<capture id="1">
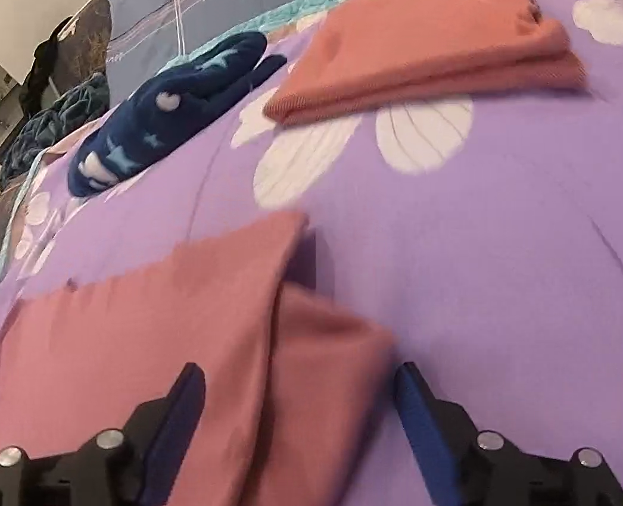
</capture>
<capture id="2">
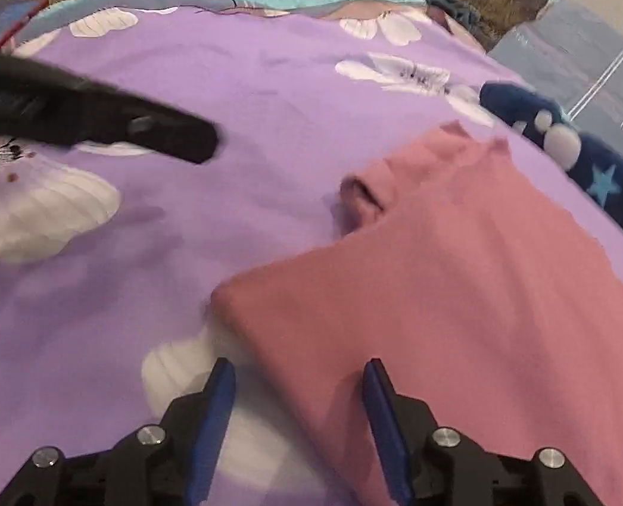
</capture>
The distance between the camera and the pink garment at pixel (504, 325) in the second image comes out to 5.8in.
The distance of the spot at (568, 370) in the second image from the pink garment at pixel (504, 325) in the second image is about 1.8in.
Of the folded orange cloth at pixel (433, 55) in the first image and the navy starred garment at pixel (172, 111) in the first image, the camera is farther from the navy starred garment.
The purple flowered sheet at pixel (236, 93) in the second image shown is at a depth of 10.7in.
